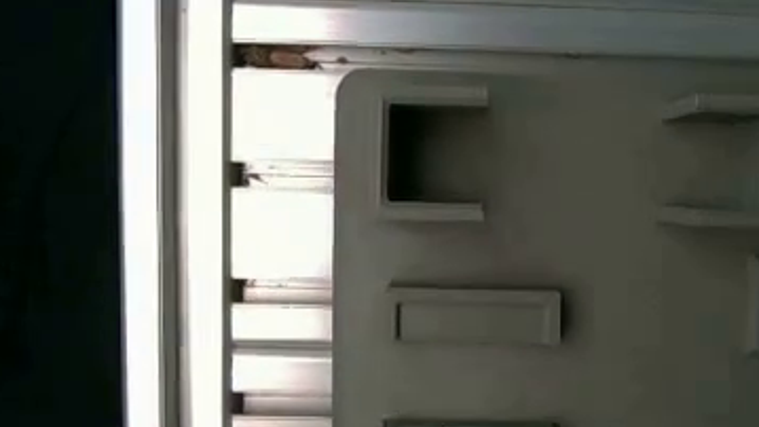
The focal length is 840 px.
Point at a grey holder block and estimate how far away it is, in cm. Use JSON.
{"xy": [751, 191], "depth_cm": 26.7}
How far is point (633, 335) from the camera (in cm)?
28.5
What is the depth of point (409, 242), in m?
0.279
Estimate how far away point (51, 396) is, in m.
1.132
